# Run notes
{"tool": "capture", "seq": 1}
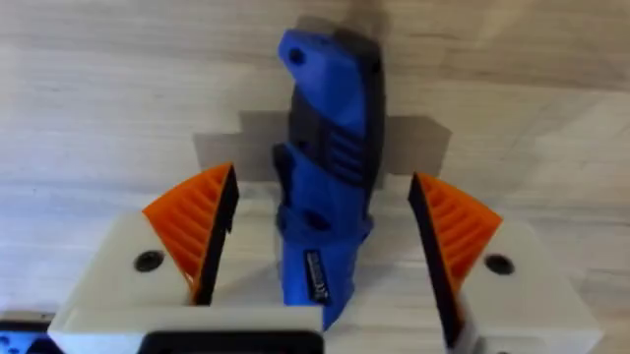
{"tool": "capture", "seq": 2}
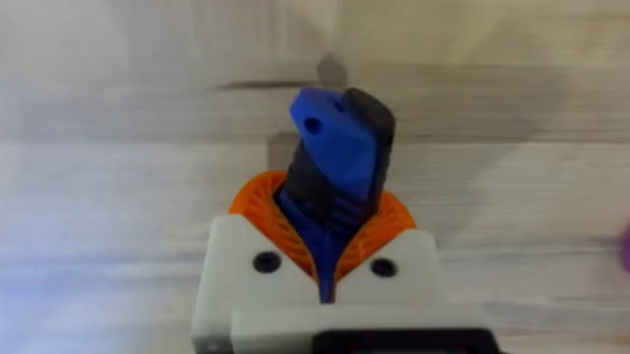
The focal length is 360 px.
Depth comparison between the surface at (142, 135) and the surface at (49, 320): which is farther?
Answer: The surface at (49, 320).
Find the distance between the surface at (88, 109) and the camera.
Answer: 19.9 cm.
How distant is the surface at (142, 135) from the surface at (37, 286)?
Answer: 15.3 cm.
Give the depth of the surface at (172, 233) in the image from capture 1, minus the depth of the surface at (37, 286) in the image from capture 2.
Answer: -11.9 cm.
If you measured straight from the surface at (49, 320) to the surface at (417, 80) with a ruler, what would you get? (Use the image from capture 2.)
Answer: 31.6 cm.
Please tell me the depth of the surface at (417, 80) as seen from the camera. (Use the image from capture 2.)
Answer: 19.6 cm.
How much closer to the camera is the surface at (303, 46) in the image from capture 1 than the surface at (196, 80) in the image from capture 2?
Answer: 4.4 cm.
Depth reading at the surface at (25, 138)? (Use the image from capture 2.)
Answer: 20.6 cm.
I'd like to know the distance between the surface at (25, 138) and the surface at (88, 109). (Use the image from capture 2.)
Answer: 4.4 cm.
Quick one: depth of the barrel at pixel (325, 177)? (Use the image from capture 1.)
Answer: 17.8 cm.
